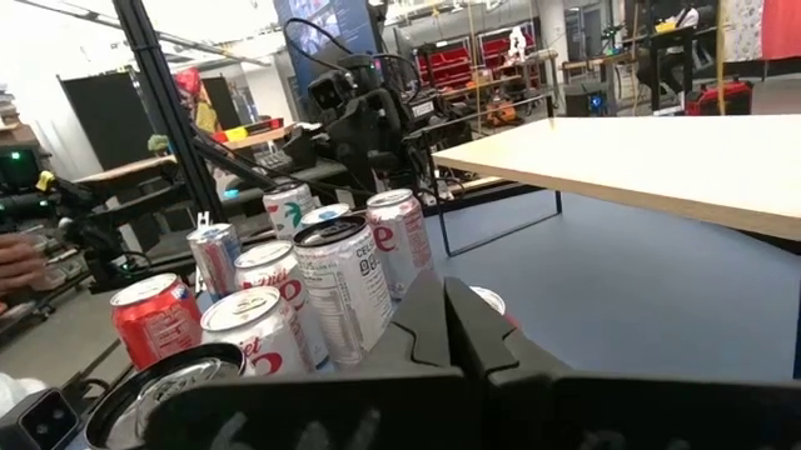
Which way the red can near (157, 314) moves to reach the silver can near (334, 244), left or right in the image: right.
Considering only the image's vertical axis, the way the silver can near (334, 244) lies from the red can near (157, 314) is up.
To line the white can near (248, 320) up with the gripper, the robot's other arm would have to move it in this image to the right.
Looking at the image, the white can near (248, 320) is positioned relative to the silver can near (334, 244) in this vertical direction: down.
